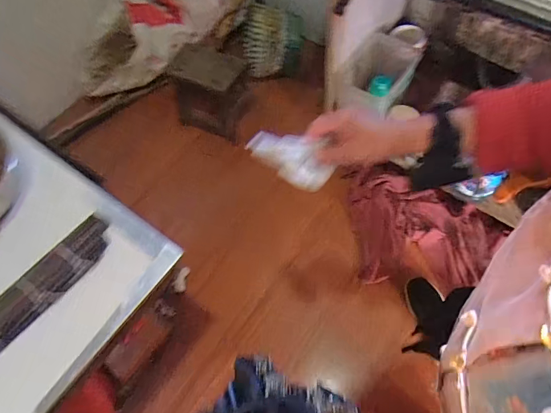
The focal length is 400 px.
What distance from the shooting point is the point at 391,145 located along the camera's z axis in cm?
43.2

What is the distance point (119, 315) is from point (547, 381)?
58.0 centimetres

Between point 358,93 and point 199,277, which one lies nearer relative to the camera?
point 358,93

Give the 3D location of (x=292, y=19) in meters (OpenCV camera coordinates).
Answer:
(0.066, -0.724, 1.532)

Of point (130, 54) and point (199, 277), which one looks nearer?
point (199, 277)

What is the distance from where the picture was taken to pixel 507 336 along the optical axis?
0.23 m

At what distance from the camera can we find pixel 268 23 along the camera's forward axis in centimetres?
148.6

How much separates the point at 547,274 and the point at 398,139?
24.4 cm

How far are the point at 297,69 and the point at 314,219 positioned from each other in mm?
630

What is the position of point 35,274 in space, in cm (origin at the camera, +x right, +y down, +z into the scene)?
(-37.9, 10.7, 64.3)

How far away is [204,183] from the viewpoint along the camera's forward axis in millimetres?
1686

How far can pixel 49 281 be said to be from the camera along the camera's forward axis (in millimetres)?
639

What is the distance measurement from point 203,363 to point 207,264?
32.6cm

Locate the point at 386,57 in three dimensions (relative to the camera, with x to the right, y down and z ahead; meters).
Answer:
(0.360, -0.482, 1.267)

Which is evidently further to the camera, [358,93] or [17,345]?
[358,93]

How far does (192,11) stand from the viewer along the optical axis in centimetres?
155.4

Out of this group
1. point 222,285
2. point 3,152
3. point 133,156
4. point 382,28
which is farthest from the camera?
point 133,156

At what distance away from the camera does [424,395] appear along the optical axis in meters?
1.07

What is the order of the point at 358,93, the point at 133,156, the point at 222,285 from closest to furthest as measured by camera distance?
the point at 358,93 → the point at 222,285 → the point at 133,156

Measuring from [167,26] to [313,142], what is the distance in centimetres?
128.8

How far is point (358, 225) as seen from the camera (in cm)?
131.8

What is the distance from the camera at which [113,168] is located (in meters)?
1.55

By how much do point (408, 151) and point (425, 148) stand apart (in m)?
0.02
